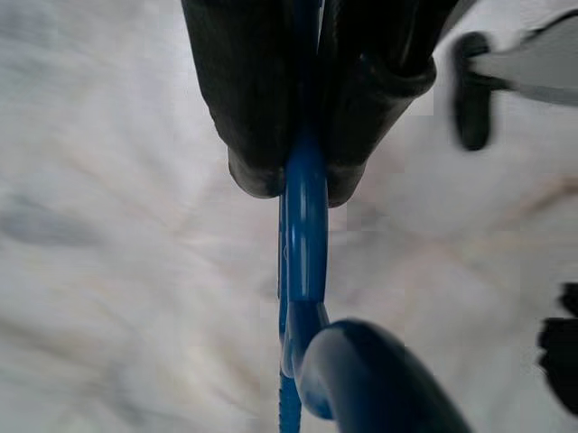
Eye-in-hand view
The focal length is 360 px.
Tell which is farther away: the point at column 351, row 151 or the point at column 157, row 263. point at column 157, row 263
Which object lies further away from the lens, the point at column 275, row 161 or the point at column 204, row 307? point at column 204, row 307
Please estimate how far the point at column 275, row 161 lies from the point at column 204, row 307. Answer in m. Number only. 0.594
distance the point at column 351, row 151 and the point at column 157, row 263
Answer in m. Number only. 0.602
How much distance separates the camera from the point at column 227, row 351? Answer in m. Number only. 0.637
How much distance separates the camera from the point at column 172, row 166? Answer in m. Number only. 0.603
